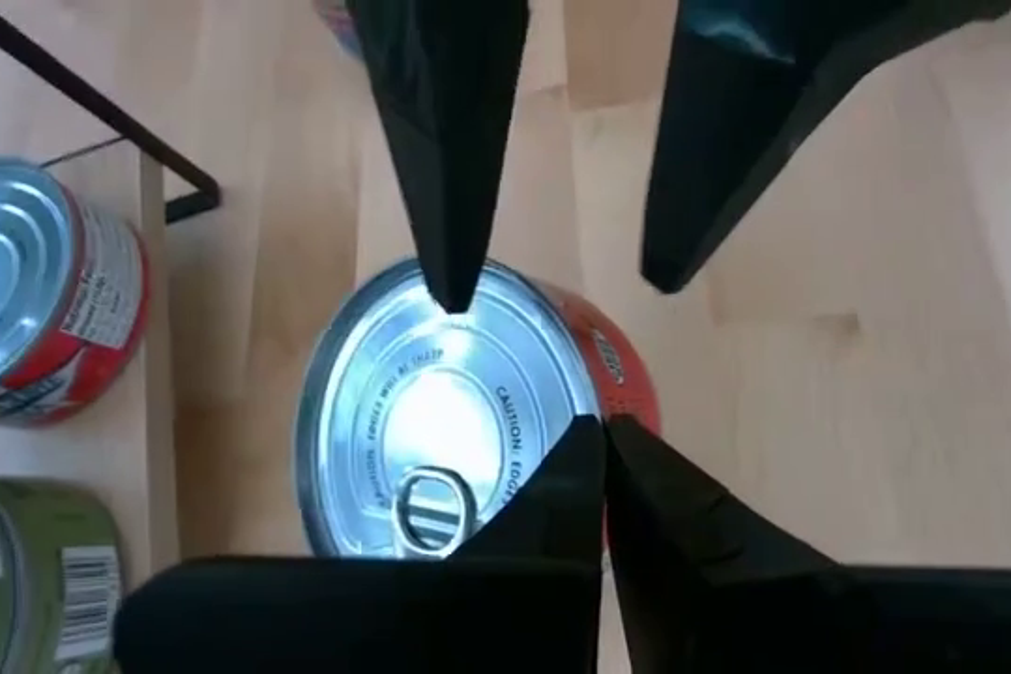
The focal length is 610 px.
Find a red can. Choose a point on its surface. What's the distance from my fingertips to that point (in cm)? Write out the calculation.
Where the fingertips would meet: at (602, 447), depth ≈ 11.0 cm
Red can: at (43, 261), depth ≈ 18.5 cm
Forward = object depth − fingertip depth = 18.5 − 11.0 = 7.5 cm
Right of the fingertips ≈ -16.5 cm
Down from the fingertips ≈ -4.4 cm
Distance = √(forward² + right² + down²) = √(7.5² + (-16.5)² + (-4.4)²) = 18.7 cm
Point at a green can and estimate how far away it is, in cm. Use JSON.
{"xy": [30, 558], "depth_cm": 15.5}
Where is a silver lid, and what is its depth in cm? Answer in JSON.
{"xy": [439, 390], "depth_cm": 12.4}
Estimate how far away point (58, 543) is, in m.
0.164
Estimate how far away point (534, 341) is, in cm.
11.6
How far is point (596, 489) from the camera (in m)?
0.077
